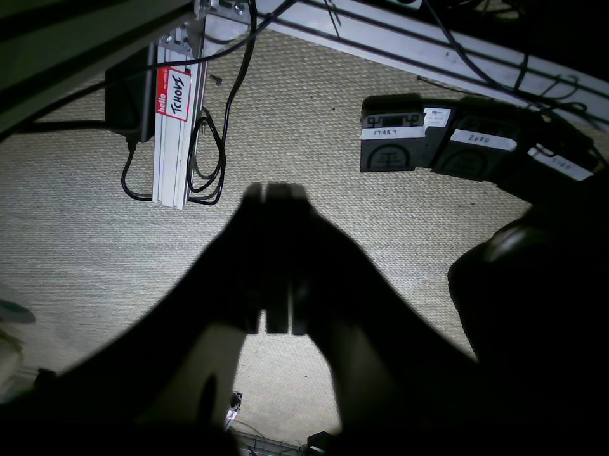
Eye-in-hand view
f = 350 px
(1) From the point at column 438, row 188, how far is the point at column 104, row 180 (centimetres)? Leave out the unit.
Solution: 66.3
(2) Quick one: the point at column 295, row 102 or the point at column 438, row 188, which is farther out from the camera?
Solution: point at column 438, row 188
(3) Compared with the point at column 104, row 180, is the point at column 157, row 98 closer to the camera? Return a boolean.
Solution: true
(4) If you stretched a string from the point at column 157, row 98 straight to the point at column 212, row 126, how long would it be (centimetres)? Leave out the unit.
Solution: 10.0
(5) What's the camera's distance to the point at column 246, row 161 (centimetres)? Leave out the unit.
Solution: 63.9
